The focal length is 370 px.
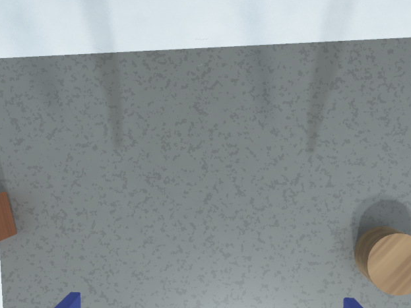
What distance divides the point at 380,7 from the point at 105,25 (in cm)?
17.2

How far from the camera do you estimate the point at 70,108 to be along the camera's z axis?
0.770 ft

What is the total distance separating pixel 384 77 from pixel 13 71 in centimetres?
23.4

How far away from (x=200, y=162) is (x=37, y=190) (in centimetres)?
10.5

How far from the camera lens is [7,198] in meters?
0.235

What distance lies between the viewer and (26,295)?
23.7cm

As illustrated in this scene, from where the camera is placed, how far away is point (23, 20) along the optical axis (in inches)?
9.26

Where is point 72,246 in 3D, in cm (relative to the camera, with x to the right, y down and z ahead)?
(-8.4, 5.9, 23.6)

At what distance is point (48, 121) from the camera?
0.772 ft

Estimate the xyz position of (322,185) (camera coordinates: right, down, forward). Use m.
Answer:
(0.074, 0.019, 0.230)

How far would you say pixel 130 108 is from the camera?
233 mm

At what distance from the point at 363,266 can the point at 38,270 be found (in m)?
0.201

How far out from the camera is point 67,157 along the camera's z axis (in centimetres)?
23.5

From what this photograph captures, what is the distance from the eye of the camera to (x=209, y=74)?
23.2cm
